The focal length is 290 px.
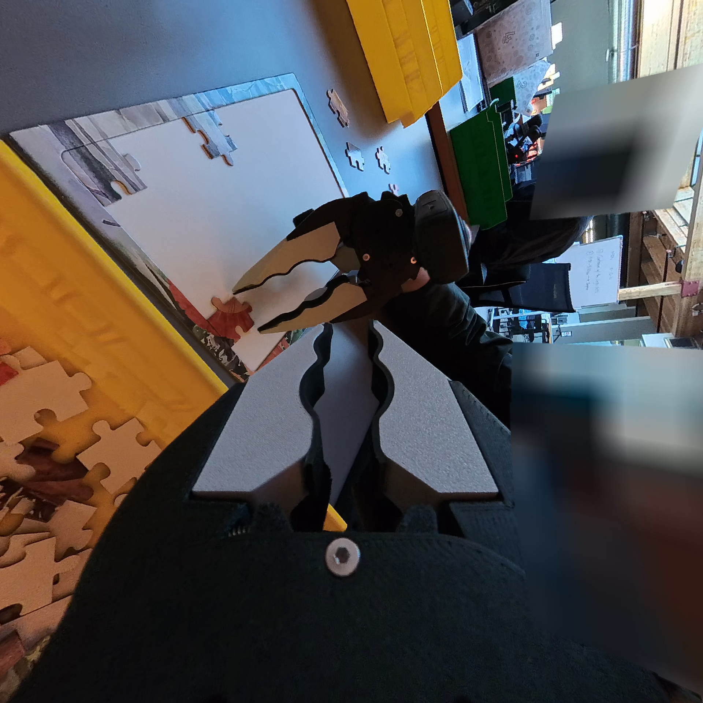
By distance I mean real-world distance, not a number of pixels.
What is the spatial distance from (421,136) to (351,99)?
30.0 centimetres

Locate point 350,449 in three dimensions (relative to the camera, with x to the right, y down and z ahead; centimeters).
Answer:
(-0.2, 12.6, 38.1)

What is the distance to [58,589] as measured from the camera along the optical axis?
0.157 meters

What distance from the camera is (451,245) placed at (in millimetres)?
171

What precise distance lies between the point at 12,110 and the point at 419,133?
2.284ft

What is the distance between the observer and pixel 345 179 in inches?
16.31

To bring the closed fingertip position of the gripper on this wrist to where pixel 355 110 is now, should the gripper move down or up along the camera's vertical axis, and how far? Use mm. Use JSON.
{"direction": "up", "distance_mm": 350}

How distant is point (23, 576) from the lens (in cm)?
14.6

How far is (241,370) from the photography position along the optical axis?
0.261 metres

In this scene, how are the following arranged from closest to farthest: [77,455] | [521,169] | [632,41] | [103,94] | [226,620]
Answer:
[226,620]
[77,455]
[103,94]
[521,169]
[632,41]

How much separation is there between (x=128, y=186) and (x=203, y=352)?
0.123 meters

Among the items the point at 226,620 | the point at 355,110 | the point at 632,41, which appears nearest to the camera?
the point at 226,620

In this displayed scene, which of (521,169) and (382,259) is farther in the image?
(521,169)

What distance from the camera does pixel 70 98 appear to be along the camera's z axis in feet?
0.585

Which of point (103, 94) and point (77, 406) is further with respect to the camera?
point (103, 94)

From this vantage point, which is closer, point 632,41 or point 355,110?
point 355,110

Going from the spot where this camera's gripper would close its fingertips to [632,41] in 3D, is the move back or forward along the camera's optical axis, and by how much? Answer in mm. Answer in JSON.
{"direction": "forward", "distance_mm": 4124}

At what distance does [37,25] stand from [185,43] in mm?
105

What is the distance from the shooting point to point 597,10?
4.063 metres

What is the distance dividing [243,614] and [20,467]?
0.186 metres

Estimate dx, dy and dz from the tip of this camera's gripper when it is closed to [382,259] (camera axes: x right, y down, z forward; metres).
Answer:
(0.027, -0.063, 0.096)

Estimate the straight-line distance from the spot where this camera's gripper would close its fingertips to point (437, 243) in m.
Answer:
0.072

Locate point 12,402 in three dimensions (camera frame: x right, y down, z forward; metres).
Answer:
(-0.171, 0.026, 0.149)

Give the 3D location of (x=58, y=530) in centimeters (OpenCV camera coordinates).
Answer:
(-15.8, 9.6, 15.8)

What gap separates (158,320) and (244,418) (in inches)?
2.62

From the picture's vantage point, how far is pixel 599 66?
4.361 meters

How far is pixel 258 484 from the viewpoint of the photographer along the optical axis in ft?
0.215
